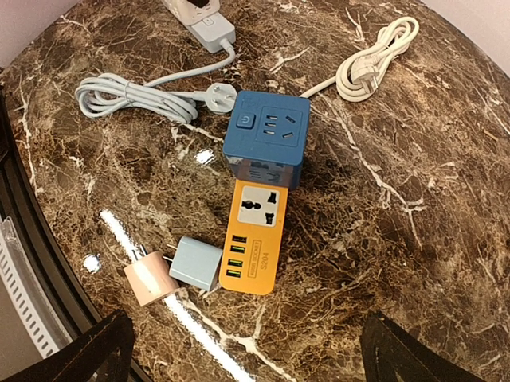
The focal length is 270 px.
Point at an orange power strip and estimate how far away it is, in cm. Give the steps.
Location: (259, 204)
Edge pixels: (244, 292), (262, 185)
Span in the image = sqrt((262 - 244)^2 + (292 - 185)^2) = 109 px
True span ≈ 9.8 cm
Distance = focal length * true span / span in the image = 270 * 9.8 / 109 = 24.3 cm
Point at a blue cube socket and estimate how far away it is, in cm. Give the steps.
Location: (264, 145)
Edge pixels: (227, 130), (305, 145)
Span in the image = sqrt((305 - 227)^2 + (145 - 130)^2) = 79 px
True span ≈ 5.9 cm
Distance = focal length * true span / span in the image = 270 * 5.9 / 79 = 20.2 cm
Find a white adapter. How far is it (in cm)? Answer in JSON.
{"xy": [190, 12], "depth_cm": 28.9}
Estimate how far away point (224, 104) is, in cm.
28.8
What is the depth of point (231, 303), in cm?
25.3
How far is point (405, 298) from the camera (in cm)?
24.0
